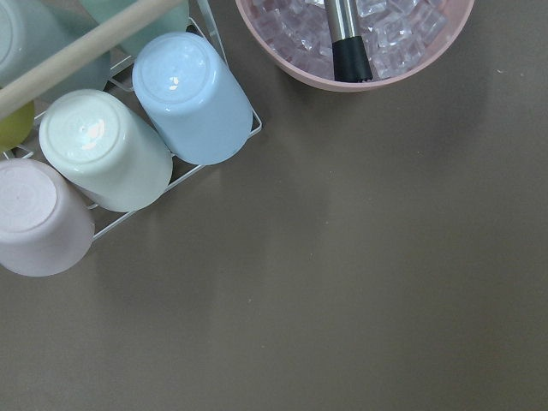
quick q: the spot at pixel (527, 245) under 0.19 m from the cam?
no

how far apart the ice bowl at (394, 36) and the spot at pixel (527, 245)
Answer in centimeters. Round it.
25 cm

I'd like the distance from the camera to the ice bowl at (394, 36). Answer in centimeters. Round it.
37 cm

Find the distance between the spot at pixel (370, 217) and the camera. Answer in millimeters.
404 mm

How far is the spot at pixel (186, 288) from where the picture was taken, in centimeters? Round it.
40 cm

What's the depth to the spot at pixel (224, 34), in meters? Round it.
0.40 m

